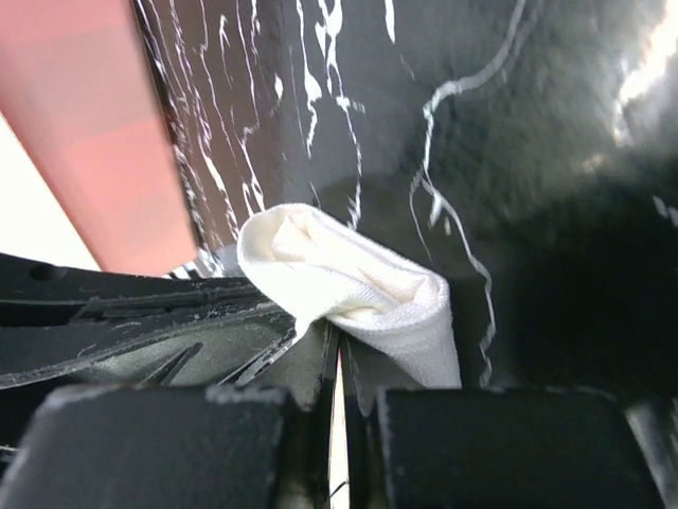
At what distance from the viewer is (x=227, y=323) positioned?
0.122m

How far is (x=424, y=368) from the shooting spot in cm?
10.7

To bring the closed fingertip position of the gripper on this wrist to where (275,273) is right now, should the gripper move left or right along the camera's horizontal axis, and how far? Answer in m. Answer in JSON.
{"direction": "left", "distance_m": 0.019}

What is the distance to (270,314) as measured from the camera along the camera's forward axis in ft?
0.424

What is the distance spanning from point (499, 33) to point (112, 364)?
0.397 feet

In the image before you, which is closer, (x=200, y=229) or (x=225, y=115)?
(x=225, y=115)

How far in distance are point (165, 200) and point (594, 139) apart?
0.325 m

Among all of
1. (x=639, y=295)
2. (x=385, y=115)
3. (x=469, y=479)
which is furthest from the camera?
(x=385, y=115)

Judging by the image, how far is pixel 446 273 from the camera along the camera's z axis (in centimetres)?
10.3

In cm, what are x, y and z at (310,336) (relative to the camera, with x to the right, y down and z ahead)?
(-0.8, 2.0, 10.8)

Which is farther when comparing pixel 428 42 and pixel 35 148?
pixel 35 148

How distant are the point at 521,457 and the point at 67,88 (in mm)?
277

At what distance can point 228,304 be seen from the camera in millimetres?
134

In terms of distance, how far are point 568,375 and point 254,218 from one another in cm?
10.1

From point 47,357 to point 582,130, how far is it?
13.2cm

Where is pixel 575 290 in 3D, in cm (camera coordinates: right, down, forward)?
(4.2, 0.6, 7.4)

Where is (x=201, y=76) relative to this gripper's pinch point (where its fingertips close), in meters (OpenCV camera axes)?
(-0.063, -0.103, 0.040)

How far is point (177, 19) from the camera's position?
182 mm

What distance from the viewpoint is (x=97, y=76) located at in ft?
0.766

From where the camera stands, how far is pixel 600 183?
0.062 m

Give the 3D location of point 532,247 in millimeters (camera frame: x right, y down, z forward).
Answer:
(36, -2, 78)

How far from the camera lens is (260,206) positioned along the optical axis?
200 millimetres

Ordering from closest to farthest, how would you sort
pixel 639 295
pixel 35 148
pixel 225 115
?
pixel 639 295 → pixel 225 115 → pixel 35 148

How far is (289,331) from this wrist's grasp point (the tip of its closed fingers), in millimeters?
25

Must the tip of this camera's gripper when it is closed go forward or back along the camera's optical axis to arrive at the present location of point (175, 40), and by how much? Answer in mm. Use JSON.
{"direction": "forward", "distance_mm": 48}

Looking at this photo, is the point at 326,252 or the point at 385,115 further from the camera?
the point at 326,252

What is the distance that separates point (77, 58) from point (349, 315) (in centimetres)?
21.8
